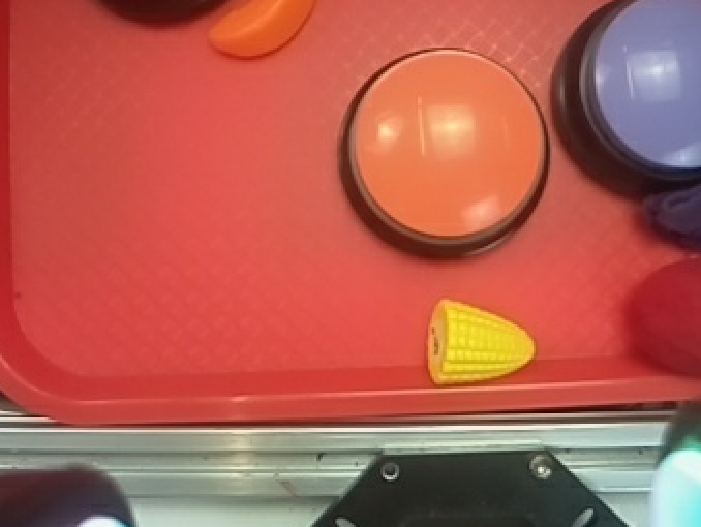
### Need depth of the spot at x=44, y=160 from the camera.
30.3 centimetres

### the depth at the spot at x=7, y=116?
30.4 centimetres

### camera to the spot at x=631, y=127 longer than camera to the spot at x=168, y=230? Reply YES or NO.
NO

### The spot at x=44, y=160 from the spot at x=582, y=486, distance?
26.4 centimetres

